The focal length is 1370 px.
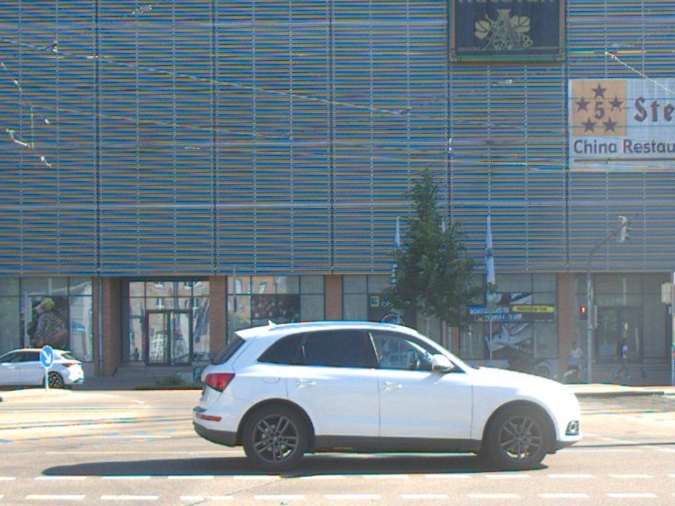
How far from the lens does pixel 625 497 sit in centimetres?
1293

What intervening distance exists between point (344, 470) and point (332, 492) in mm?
1967

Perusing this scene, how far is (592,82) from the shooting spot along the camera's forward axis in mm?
62449

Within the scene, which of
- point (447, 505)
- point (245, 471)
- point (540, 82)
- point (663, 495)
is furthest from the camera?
point (540, 82)

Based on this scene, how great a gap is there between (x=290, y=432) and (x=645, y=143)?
49.4m

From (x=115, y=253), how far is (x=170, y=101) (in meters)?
7.14

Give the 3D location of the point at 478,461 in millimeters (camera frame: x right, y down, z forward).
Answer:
(1609, 2271, 15507)

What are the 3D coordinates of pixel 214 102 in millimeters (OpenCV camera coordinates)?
(-5641, -6554, 63650)

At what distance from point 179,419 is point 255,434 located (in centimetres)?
87

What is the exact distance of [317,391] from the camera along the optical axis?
15413 mm

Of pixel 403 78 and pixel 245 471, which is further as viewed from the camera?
pixel 403 78

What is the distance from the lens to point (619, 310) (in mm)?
64468

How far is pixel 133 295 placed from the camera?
66040mm

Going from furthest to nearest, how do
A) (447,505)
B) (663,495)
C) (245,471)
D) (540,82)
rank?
(540,82), (245,471), (663,495), (447,505)

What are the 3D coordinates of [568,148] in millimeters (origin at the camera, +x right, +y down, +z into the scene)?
(10556, -4542, 62554)

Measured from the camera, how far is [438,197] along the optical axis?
6260cm

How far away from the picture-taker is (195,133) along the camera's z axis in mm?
63956

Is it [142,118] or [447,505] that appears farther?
[142,118]

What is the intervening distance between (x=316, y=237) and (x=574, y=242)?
1176cm

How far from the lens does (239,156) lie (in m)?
63.6

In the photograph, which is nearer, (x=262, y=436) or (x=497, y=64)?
(x=262, y=436)

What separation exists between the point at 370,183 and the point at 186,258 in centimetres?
908

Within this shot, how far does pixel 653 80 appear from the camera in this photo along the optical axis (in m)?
62.3
